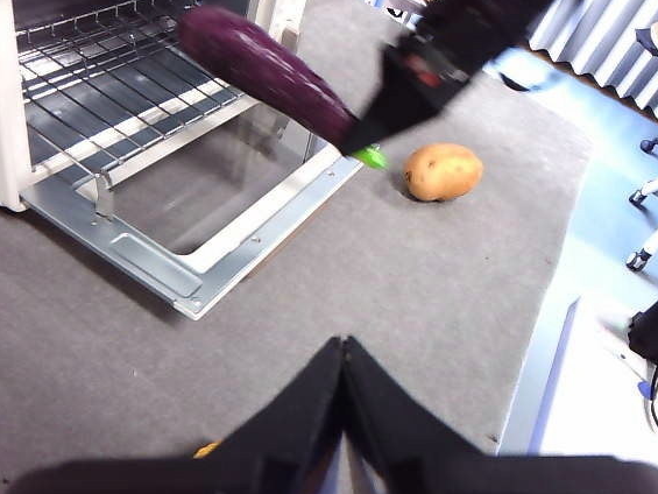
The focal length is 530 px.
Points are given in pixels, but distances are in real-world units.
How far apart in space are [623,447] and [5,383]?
1.542ft

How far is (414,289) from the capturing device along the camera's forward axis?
0.497 metres

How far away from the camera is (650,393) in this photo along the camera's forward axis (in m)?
0.491

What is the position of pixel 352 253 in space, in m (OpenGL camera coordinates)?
(0.022, -0.006, -0.503)

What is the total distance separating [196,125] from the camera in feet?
1.642

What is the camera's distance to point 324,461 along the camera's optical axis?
9.6cm

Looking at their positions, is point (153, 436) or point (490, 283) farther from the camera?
point (490, 283)

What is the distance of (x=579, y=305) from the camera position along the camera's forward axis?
552 mm

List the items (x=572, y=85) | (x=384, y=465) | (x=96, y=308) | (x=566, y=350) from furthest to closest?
(x=572, y=85) > (x=566, y=350) > (x=96, y=308) > (x=384, y=465)

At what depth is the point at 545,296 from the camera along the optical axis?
1.790ft

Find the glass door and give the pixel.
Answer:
[211, 212]

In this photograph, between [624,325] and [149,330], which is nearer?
[149,330]

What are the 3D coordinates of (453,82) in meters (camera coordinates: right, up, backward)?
(0.080, 0.106, -0.340)

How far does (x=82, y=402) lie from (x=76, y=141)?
21.8cm

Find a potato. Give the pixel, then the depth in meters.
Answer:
(443, 173), 0.559 meters

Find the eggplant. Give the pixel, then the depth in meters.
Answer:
(267, 70), 0.346 meters

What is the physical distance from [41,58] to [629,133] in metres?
2.942

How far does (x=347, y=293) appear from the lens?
1.540ft

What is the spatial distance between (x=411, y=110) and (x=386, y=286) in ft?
0.611

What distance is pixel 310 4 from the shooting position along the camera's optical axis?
2.754ft
